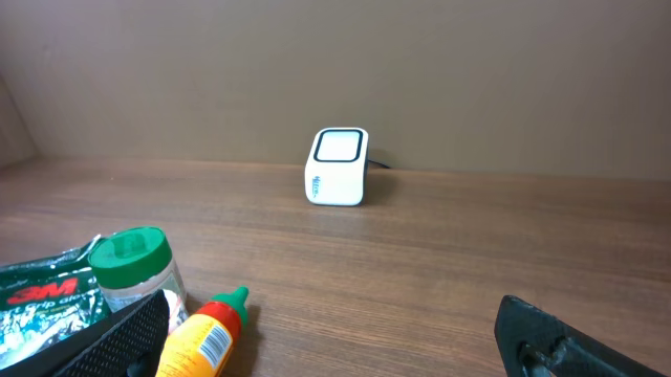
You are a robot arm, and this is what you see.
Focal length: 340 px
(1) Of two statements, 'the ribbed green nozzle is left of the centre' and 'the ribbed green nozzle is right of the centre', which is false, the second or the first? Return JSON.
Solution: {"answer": "the second"}
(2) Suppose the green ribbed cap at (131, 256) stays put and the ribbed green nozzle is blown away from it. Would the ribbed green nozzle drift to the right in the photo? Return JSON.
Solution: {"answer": "yes"}
